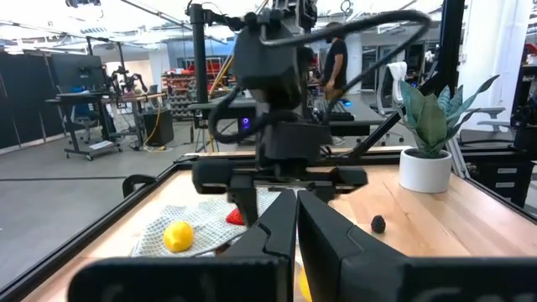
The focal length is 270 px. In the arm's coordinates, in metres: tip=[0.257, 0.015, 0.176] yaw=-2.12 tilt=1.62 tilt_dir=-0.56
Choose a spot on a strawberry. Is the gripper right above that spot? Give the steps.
Strawberry: pixel (233, 218)
Going straight down, the gripper lands: below the image
Offset right in the image ≈ -0.087 m
Offset up in the image ≈ 0.323 m
Image right, in the arm's axes = (cos(yaw), sin(yaw)) = (cos(-2.12), sin(-2.12)) = (-0.522, -0.853)
Image up, in the arm's axes = (-sin(yaw), cos(yaw)) = (0.853, -0.522)
Move = offset right × image right + offset up × image up = -0.087 × (-0.522, -0.853) + 0.323 × (0.853, -0.522) = (0.321, -0.094) m
New position = tip + move = (0.257, 0.015) + (0.321, -0.094) = (0.578, -0.079) m
Length of the move = √(0.321² + (-0.094)²) = 0.334 m
Lined up (within 0.02 m)? 0.334 ≥ 0.02, so no
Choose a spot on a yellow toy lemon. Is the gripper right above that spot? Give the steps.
Yellow toy lemon: pixel (179, 231)
Going straight down, the gripper lands: below the image
Offset right in the image ≈ -0.156 m
Offset up in the image ≈ 0.254 m
Image right, in the arm's axes = (cos(yaw), sin(yaw)) = (cos(-2.12), sin(-2.12)) = (-0.522, -0.853)
Image up, in the arm's axes = (-sin(yaw), cos(yaw)) = (0.853, -0.522)
Move = offset right × image right + offset up × image up = -0.156 × (-0.522, -0.853) + 0.254 × (0.853, -0.522) = (0.298, 0.000) m
New position = tip + move = (0.257, 0.015) + (0.298, 0.000) = (0.555, 0.015) m
Length of the move = √(0.298² + 0.000²) = 0.298 m
Lined up (within 0.02 m)? 0.298 ≥ 0.02, so no
